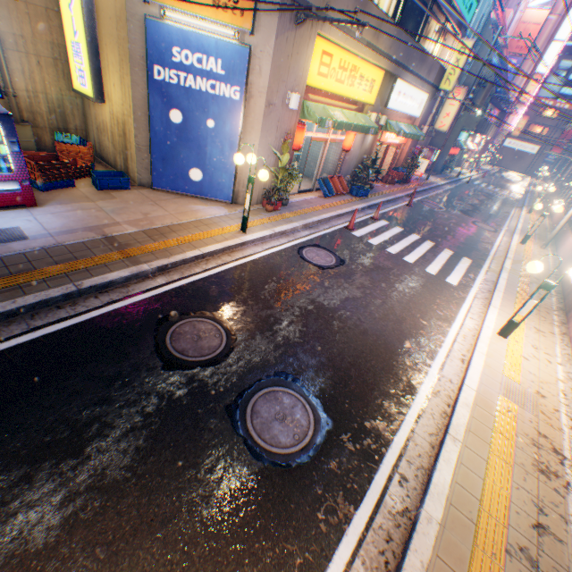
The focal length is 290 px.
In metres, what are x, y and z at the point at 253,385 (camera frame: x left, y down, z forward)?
(0.53, 1.63, 4.69)

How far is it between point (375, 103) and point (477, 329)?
1193 centimetres

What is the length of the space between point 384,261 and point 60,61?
12.5m

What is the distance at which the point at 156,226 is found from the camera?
7.77m

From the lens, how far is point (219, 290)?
21.3 ft

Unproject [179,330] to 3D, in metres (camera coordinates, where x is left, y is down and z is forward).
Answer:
(1.97, 0.82, 5.29)

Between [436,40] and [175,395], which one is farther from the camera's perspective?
[436,40]

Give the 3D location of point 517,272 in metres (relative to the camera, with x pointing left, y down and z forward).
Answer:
(-9.08, -0.54, 11.20)

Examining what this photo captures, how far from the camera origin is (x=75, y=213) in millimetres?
7398

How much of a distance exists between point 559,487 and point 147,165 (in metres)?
12.1

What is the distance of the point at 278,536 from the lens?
320 centimetres

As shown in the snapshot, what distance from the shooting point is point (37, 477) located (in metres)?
3.15

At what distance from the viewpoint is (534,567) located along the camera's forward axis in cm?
332

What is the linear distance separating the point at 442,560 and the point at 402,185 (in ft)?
68.7

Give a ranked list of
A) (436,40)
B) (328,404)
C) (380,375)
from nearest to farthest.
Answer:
(328,404) < (380,375) < (436,40)

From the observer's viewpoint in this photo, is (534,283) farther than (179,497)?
Yes

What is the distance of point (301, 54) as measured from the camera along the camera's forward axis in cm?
873

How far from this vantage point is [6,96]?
870 centimetres

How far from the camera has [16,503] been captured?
2943mm

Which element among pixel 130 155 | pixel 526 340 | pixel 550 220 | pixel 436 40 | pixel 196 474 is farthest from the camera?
pixel 550 220

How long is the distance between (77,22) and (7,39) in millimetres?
2089

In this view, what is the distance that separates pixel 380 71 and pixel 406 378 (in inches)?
525

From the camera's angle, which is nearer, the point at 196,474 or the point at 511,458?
the point at 196,474
